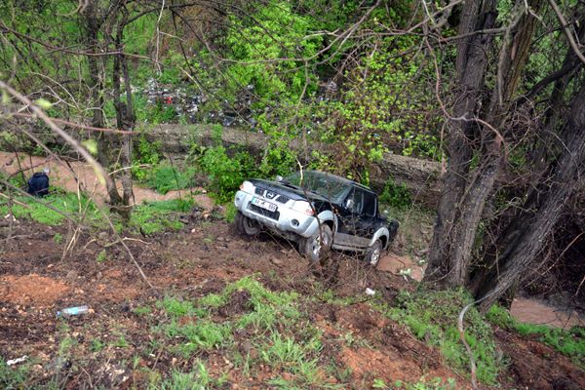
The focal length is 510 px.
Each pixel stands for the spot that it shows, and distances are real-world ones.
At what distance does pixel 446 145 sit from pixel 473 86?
0.87 metres

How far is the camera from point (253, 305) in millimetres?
5426

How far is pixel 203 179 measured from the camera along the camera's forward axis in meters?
14.4

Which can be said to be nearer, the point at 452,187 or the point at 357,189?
the point at 452,187

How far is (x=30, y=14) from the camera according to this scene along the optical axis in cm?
743

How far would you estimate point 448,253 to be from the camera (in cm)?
706

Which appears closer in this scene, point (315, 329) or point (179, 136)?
point (315, 329)

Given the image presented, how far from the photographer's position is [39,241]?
773cm

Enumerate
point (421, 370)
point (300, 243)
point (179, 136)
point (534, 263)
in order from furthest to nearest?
point (179, 136)
point (300, 243)
point (534, 263)
point (421, 370)

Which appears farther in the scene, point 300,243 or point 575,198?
point 300,243

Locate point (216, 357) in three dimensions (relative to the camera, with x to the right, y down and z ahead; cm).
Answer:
(-64, 137, 434)

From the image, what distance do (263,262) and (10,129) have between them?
488cm

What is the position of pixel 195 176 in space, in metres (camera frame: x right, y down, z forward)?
(-2.75, -0.51, 14.55)

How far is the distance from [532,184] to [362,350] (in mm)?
2985

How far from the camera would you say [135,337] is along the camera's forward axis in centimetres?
455

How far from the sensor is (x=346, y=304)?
6.23 m

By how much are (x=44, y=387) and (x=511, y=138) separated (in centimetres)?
580

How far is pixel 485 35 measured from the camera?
629cm

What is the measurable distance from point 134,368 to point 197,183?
34.8 ft

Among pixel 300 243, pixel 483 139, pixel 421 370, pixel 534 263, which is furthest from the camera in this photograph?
pixel 300 243

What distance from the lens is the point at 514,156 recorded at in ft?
24.0

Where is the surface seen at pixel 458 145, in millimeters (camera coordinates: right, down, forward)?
(2185, -647, 6750)

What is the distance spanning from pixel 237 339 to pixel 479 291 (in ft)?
14.4
